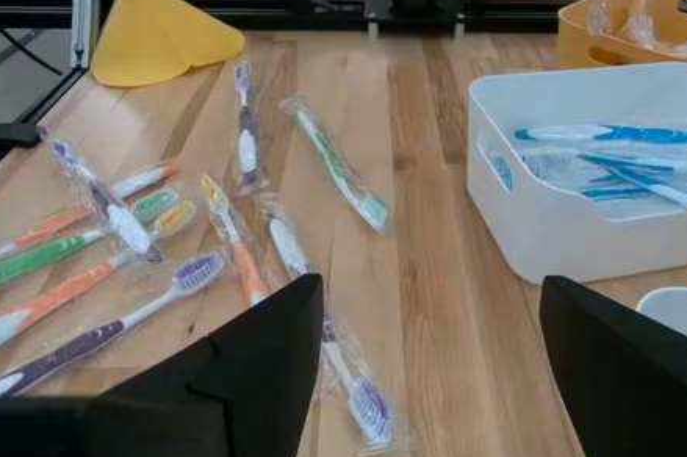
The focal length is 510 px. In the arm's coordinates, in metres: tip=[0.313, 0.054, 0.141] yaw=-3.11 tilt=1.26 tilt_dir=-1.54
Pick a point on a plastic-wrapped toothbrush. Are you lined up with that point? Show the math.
Plastic-wrapped toothbrush: at (370, 205)
Spot straight below the gripper: below the picture
Offset right in the picture ~ -0.019 m
Offset up in the picture ~ 0.207 m
Picture right, in the arm's axes = (cos(yaw), sin(yaw)) = (cos(-3.11), sin(-3.11)) = (-1.000, -0.032)
Picture up, in the arm's axes = (-sin(yaw), cos(yaw)) = (0.032, -1.000)
Move = offset right * picture right + offset up * picture up = -0.019 * (-1.000, -0.032) + 0.207 * (0.032, -1.000) = (0.026, -0.206) m
Goal = tip + move = (0.313, 0.054) + (0.026, -0.206) = (0.339, -0.152) m
Length of the move = sqrt(0.026**2 + (-0.206)**2) = 0.208 m
Lined up (within 0.02 m)? 0.208 >= 0.02, so no
